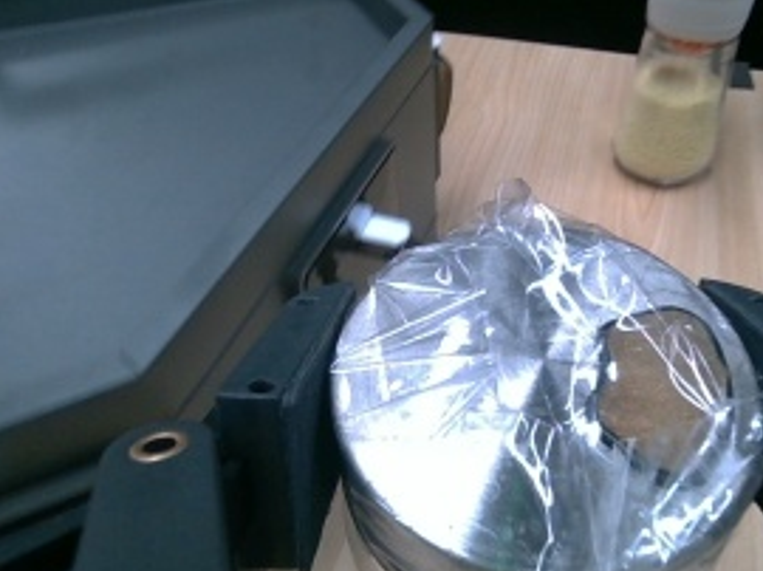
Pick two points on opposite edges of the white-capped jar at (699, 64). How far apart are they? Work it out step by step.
Real size ≈ 7.1 cm
Opposite edges: (643, 50), (730, 73)
Size in the image = √((730 − 643)² + (73 − 50)²) = 90 px
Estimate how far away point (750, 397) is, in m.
0.079
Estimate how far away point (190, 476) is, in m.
0.064
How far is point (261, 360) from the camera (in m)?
0.080
